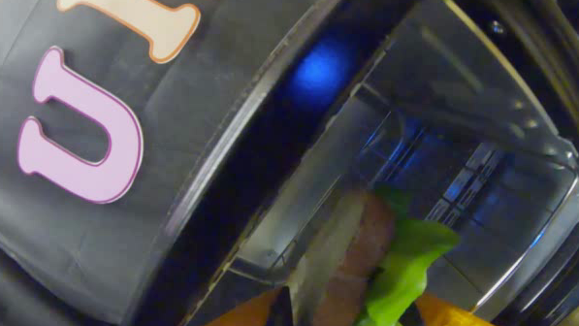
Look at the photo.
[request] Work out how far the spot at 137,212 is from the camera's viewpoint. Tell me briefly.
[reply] The depth is 59.2 cm.
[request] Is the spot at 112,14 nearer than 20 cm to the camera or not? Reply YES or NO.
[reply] NO
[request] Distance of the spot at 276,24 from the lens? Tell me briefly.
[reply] Approximately 49.5 cm.
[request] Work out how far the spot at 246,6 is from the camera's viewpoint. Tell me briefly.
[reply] Around 47.6 cm.
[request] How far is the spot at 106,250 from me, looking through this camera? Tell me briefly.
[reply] That's 61.4 cm.
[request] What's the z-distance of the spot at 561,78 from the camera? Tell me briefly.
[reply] It's about 6.9 cm away.
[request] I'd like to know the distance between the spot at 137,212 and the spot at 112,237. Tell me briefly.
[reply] It's about 10.8 cm.
